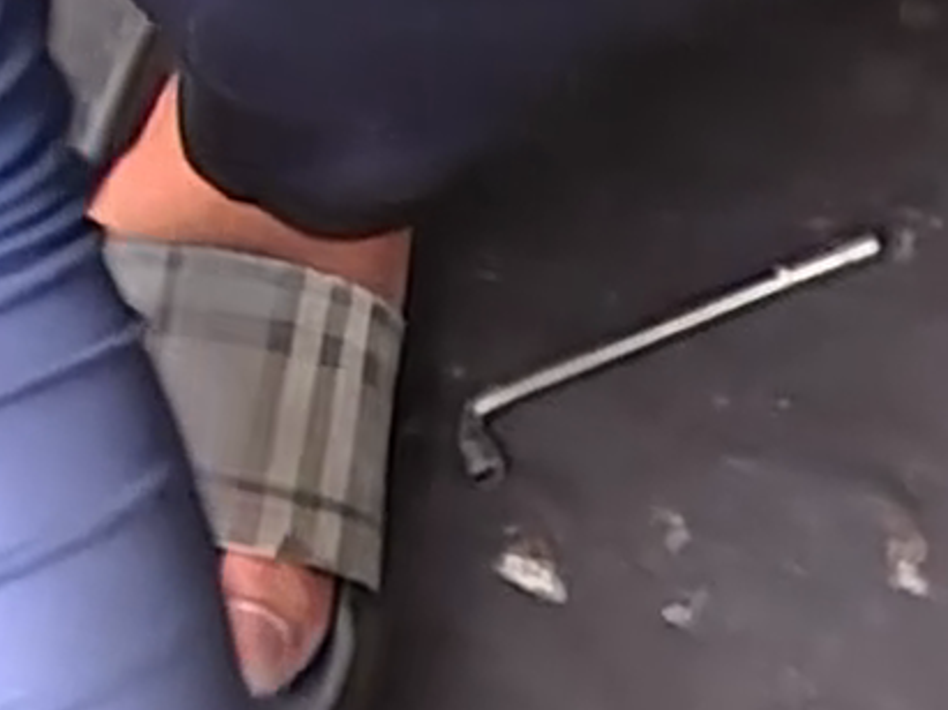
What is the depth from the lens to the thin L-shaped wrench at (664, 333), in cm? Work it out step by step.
Edge pixels: (462, 466), (877, 227)
True size across the line of sight ≈ 14.3 cm
Size in pixels = √((877 − 462)² + (466 − 227)²) = 479 px
Focal length ≈ 1840 px
Depth = focal length × true size ÷ size in pixels = 1840 × 14.3 ÷ 479 = 54.9 cm
